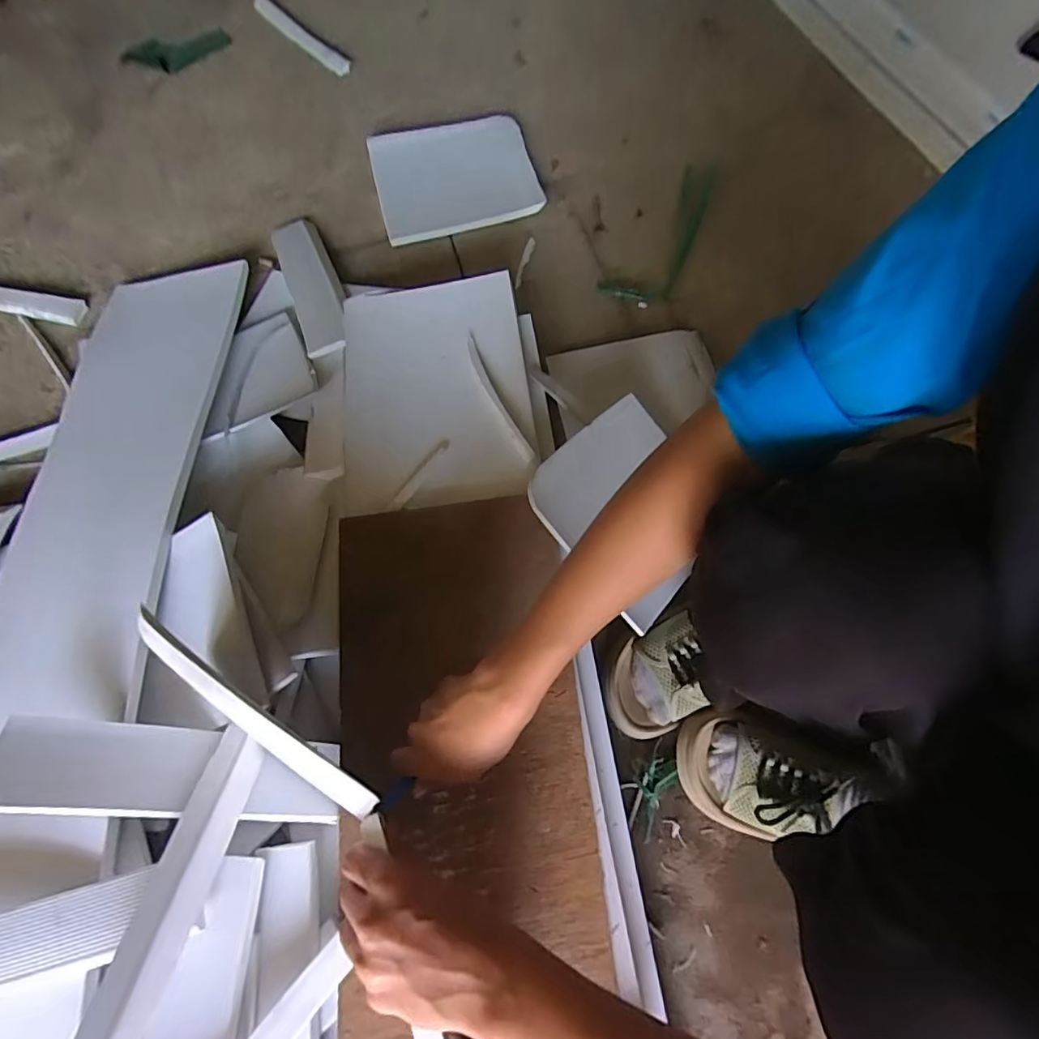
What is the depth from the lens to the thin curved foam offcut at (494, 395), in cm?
61.3
